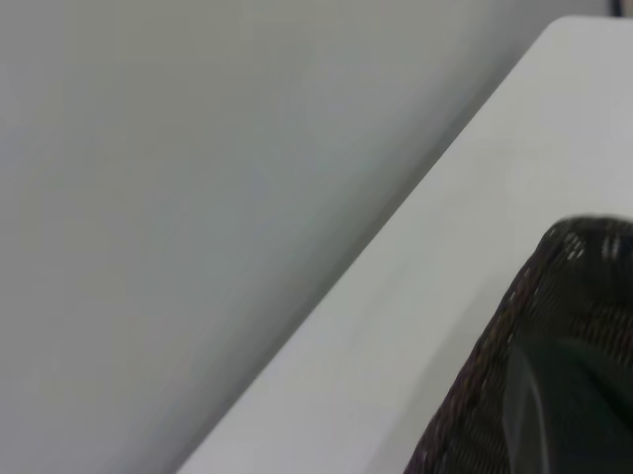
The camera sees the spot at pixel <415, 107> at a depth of 784 millimeters.
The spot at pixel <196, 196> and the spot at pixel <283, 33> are 184 millimeters apart.
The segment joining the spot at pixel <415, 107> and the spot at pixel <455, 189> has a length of 126 millimeters.
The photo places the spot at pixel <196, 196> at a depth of 605 millimeters.
